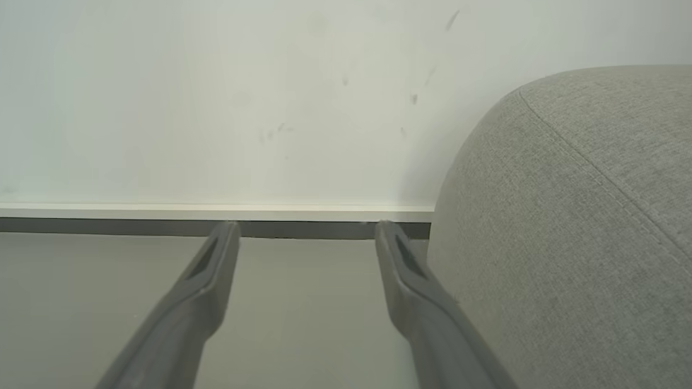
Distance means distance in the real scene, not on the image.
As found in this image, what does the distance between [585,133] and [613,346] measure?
13.1 centimetres

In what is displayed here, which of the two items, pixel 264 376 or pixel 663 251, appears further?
pixel 264 376

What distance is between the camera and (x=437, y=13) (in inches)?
15.76

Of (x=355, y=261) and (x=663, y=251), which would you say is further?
(x=355, y=261)

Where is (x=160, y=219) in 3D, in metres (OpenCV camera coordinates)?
(-0.322, 0.042, 0.573)

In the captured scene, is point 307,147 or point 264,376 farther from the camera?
point 307,147

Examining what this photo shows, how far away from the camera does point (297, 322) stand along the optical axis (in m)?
0.46

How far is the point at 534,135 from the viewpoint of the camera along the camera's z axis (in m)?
0.26

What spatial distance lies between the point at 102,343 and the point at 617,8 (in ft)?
2.44

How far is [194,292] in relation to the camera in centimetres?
7.8

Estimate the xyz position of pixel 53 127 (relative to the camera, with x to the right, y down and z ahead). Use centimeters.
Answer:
(-43.2, -10.1, 47.7)

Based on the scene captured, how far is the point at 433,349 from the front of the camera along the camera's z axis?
0.07 metres

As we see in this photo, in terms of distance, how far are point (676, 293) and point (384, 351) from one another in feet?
1.12

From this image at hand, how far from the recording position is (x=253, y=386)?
38.9 cm

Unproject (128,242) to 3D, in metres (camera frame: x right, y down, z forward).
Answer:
(-0.391, 0.085, 0.582)

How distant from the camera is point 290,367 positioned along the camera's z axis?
41.0 cm

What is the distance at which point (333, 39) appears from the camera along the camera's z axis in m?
0.41

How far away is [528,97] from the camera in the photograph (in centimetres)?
28.7

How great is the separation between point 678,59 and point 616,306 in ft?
1.39

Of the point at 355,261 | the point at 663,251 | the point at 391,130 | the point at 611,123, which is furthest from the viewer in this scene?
the point at 355,261

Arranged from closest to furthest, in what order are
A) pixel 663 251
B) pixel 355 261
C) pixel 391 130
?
pixel 663 251
pixel 391 130
pixel 355 261

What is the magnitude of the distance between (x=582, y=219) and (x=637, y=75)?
0.15 meters

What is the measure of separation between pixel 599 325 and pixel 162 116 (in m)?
0.51
